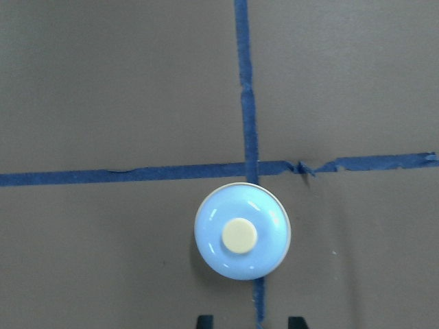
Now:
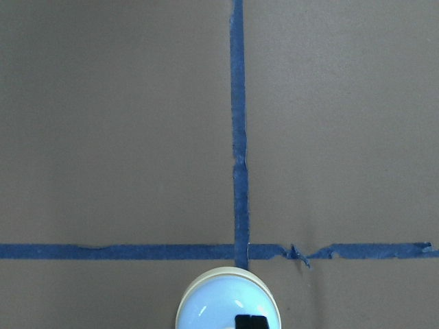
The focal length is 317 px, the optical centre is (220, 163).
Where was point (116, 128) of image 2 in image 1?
[136, 67]
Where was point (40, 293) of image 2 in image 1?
[78, 211]
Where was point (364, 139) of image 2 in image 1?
[365, 59]
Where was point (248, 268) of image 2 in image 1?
[258, 183]
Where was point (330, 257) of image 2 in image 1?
[335, 170]
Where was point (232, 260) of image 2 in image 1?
[244, 177]
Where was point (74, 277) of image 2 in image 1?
[106, 197]
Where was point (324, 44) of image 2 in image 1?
out of view
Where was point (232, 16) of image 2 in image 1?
out of view
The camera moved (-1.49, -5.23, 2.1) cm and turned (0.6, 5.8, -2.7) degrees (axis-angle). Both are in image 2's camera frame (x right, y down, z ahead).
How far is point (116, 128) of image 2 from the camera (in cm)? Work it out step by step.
Same point in image 1: (136, 67)
Lens distortion: small
With the camera's turn undone = (136, 67) rotated by (-0.6, -5.8, 2.7) degrees = (106, 63)
Parallax in y = 63 − 128 = -65 px
Pixels from centre = 63 − 163 = -100 px
Depth = (focal length × move down − pixels from centre × move ahead) ÷ parallax = (317 × (-5.23) − (-100) × 2.1) ÷ (-65) = (-1657.91 − (-210)) ÷ (-65) = -1447.91 ÷ (-65) = 22.3 cm
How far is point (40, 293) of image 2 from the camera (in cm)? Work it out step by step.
Same point in image 1: (78, 211)
Lens distortion: small
With the camera's turn undone = (78, 211) rotated by (-0.6, -5.8, 2.7) degrees = (35, 209)
Parallax in y = 209 − 293 = -84 px
Pixels from centre = 209 − 163 = 46 px
Depth = (focal length × move down − pixels from centre × move ahead) ÷ parallax = (317 × (-5.23) − 46 × 2.1) ÷ (-84) = (-1657.91 − 96.6) ÷ (-84) = -1754.51 ÷ (-84) = 20.9 cm
